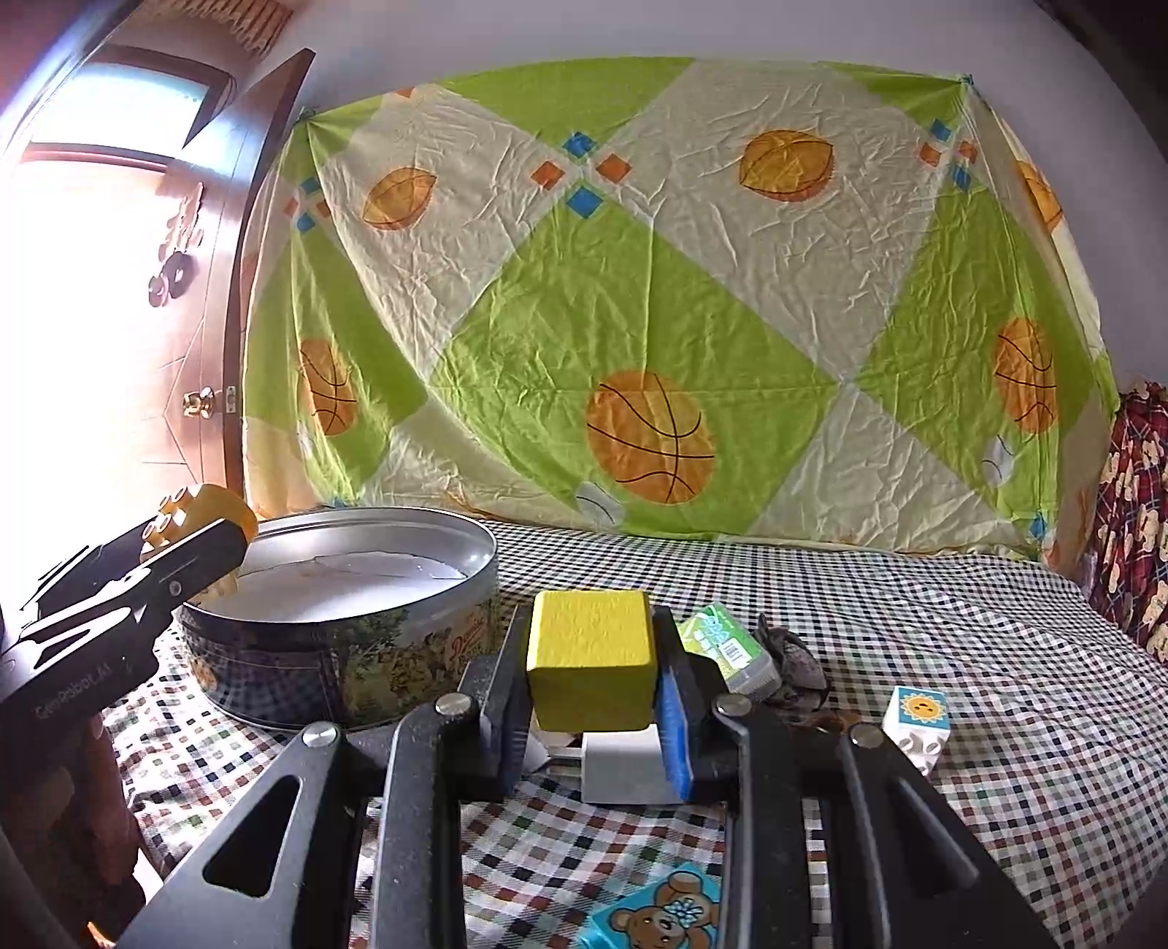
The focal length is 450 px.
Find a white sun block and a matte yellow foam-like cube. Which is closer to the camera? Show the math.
White sun block: pixel (914, 720), depth ≈ 15.5 cm
Matte yellow foam-like cube: pixel (590, 650), depth ≈ 9.2 cm
Compare the depths: 9.2 < 15.5
Closer: matte yellow foam-like cube
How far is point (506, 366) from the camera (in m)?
0.549
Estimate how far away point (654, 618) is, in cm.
10.8
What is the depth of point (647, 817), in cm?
15.5
